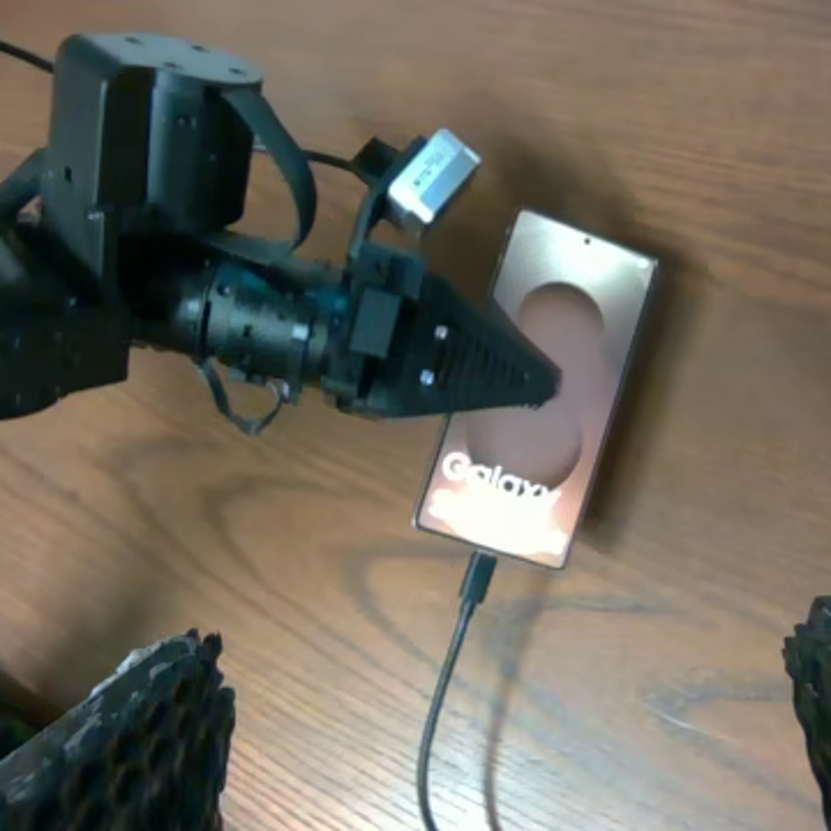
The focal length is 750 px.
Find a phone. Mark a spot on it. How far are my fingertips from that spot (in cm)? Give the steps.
Where the fingertips would meet: at (478, 687), depth ≈ 9.5 cm
Phone: at (511, 476), depth ≈ 37.4 cm
Forward = object depth - fingertip depth = 37.4 - 9.5 = 27.9 cm
Right of the fingertips ≈ 1.6 cm
Down from the fingertips ≈ -0.3 cm
Total distance = √(forward² + right² + down²) = √(27.9² + 1.6² + (-0.3)²) = 27.9 cm
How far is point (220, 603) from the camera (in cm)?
45.8
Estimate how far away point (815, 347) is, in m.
0.404
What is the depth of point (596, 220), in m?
0.470
